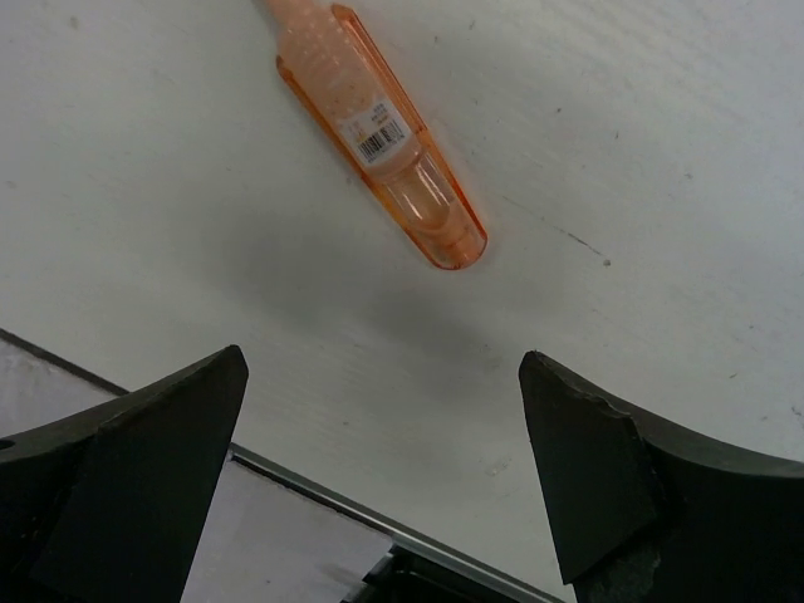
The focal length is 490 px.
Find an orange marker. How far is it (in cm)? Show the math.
Location: (331, 63)
Edges: (340, 150), (412, 104)
Span in pixels = √((412 − 340)² + (150 − 104)²) = 85 px
Real span ≈ 2.5 cm
Depth = focal length × real span / span in pixels = 490 × 2.5 / 85 = 14.4 cm
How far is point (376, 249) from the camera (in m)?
0.172
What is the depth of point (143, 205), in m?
0.175
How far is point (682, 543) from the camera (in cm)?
6.6
